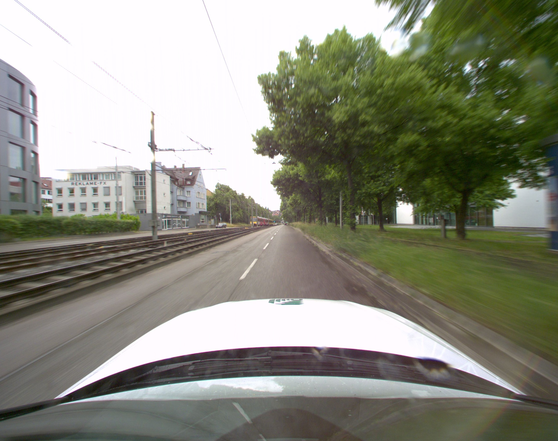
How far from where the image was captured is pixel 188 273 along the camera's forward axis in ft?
20.4

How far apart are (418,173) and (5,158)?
1482 inches

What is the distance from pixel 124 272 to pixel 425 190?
2102cm

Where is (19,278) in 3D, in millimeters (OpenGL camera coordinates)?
(-7353, -1634, -5832)

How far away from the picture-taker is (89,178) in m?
42.7

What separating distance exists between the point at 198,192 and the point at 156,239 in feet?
151

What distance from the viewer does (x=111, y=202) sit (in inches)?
1666

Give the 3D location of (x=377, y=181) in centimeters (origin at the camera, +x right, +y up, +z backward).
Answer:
(891, 352, -1977)

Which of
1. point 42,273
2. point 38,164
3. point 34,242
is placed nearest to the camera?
point 42,273

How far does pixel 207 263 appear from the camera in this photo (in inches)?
297

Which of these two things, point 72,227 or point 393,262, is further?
point 72,227

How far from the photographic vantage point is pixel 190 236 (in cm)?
2077

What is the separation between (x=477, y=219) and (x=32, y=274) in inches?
1913

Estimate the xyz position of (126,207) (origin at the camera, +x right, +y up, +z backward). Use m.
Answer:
(-31.93, 2.43, -42.60)

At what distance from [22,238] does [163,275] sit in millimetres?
22117

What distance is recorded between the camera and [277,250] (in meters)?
10.7

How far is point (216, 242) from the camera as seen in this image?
15.2m

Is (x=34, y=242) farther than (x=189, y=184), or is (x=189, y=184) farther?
(x=189, y=184)

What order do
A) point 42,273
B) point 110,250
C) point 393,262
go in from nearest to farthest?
point 393,262 < point 42,273 < point 110,250

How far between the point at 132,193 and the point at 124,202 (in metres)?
2.93

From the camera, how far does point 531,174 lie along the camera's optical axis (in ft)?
34.2

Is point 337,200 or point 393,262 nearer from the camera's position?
point 393,262

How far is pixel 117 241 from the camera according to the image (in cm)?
1729
